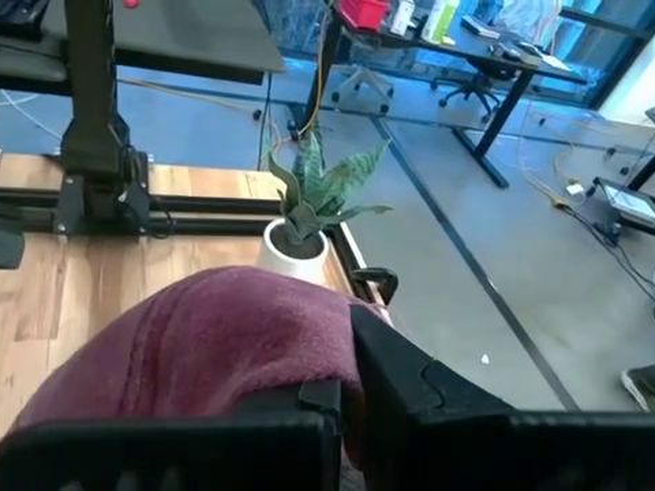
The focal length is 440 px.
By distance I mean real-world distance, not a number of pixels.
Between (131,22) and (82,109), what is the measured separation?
0.476 m

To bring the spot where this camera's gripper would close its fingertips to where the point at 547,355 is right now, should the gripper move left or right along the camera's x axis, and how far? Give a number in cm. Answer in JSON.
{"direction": "right", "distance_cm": 97.8}

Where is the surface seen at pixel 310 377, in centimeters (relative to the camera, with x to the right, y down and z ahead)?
(-0.3, 2.0, 6.8)

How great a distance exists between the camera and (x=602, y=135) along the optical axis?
185.74 inches

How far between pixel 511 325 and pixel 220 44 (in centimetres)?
177.7

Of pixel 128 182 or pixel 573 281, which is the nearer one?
pixel 128 182

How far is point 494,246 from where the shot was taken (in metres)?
2.576

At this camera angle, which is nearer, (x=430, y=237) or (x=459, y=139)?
(x=430, y=237)

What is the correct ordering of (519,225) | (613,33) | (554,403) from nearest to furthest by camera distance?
(554,403) → (519,225) → (613,33)

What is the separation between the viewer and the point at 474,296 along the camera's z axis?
2.167m

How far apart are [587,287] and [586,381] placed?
75.0cm

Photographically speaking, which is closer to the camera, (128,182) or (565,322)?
(128,182)

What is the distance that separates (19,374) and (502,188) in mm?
3165

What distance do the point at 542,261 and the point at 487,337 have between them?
87.7cm

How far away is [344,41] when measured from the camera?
3.718 metres

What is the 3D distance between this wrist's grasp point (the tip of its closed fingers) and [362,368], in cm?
2.8

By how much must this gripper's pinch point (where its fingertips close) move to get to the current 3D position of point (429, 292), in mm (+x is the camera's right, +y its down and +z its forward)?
(468, 202, 1985)

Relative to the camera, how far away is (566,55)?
15.557 ft

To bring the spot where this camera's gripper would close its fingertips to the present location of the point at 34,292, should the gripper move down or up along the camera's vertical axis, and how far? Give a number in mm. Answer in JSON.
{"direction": "down", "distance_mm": 40}

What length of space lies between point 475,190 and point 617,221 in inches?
41.15

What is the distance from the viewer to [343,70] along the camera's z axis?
3702mm

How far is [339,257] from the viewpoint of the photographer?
741 mm

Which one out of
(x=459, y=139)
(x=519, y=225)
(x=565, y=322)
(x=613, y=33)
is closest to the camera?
(x=565, y=322)

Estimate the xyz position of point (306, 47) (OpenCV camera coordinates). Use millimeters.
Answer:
(-179, -1645, 3646)

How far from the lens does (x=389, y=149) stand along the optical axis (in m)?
3.118

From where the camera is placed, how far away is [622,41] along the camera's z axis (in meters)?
4.785

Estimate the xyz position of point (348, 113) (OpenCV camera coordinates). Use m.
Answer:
(0.158, -1.006, 3.388)
